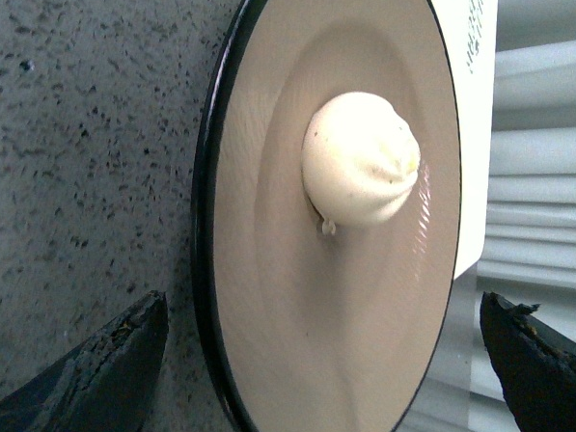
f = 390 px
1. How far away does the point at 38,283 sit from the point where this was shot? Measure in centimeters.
10.4 centimeters.
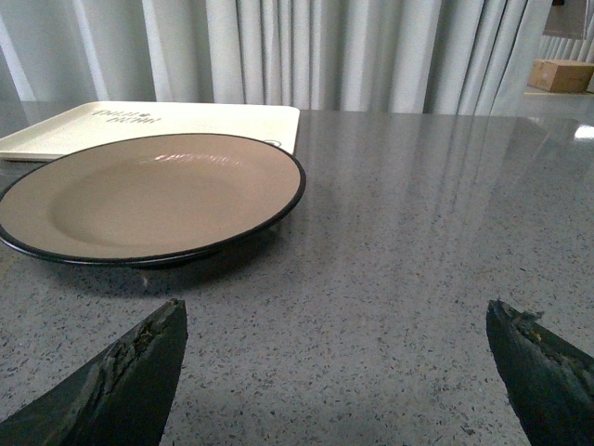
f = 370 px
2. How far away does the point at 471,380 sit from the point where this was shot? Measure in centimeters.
19.3 centimeters.
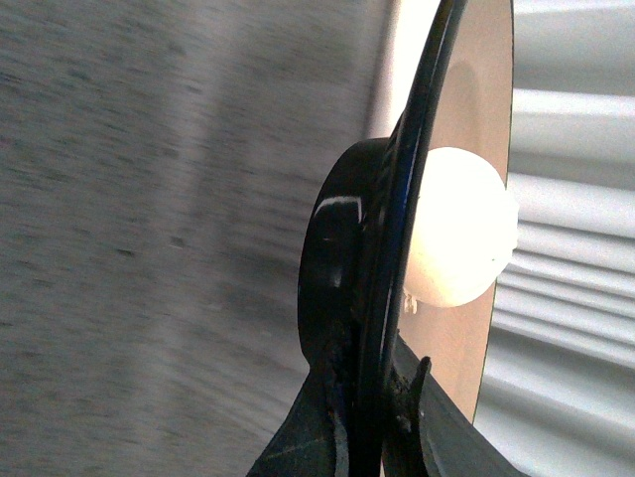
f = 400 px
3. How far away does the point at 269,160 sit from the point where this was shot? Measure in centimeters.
22.0 centimeters.
